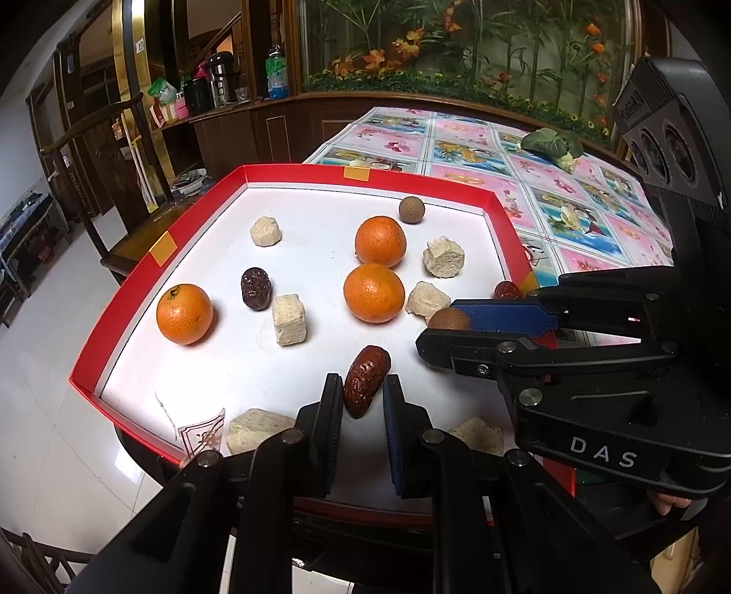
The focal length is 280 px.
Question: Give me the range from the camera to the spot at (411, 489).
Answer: 0.066 metres.

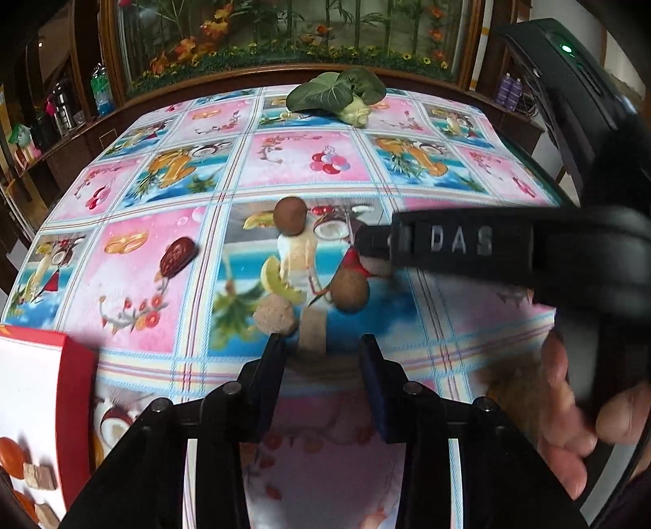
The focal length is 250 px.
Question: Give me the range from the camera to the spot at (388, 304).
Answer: 0.146 metres.

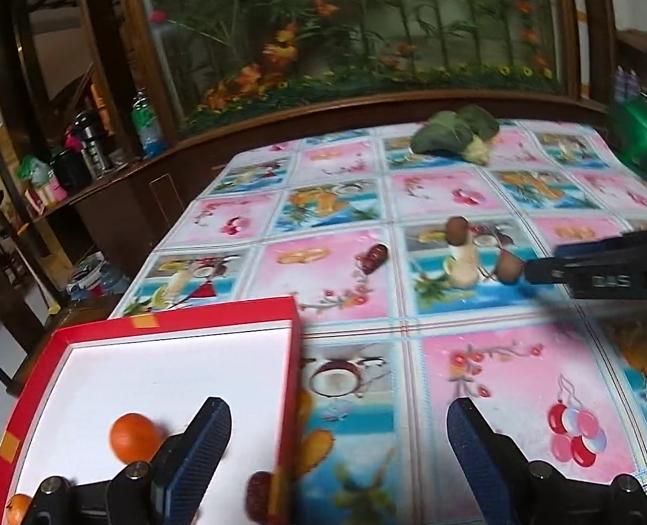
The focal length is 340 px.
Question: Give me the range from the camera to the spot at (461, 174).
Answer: 0.433 metres.

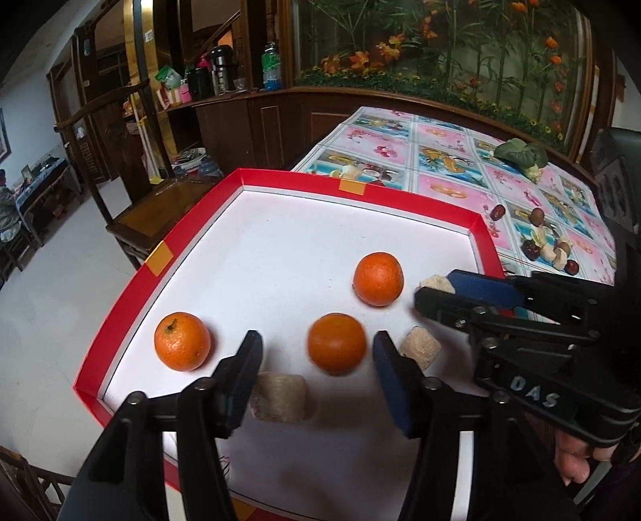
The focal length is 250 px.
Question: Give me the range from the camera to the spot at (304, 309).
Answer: 0.161 metres.

